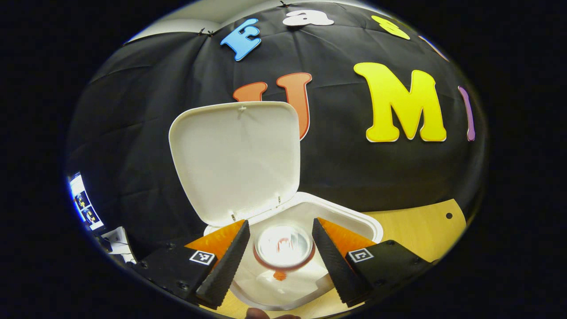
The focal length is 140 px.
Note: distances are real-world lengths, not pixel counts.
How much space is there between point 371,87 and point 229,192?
0.473 m

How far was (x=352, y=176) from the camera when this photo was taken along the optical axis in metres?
0.408

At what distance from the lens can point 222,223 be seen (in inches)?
7.52

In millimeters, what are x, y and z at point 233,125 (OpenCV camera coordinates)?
(-68, -58, 182)

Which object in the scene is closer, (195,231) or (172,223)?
(172,223)

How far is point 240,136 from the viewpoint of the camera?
19.3 centimetres

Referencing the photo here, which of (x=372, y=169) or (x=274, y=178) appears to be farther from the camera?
(x=372, y=169)

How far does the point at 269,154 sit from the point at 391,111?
38.3 cm

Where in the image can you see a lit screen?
(82, 201)

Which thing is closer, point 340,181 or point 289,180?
point 289,180

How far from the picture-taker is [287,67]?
38.7 centimetres

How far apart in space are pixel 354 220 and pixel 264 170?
167 mm

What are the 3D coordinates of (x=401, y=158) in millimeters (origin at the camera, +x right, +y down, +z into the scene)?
(371, -15, 324)

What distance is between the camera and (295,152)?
0.256 meters

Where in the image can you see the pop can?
(283,245)

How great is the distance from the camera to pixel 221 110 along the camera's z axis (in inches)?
6.52

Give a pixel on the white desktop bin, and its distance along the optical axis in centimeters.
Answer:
(355, 218), 17.0 centimeters

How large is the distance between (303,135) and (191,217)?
29.39 inches

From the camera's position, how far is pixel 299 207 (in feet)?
0.851

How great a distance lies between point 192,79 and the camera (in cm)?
51.1
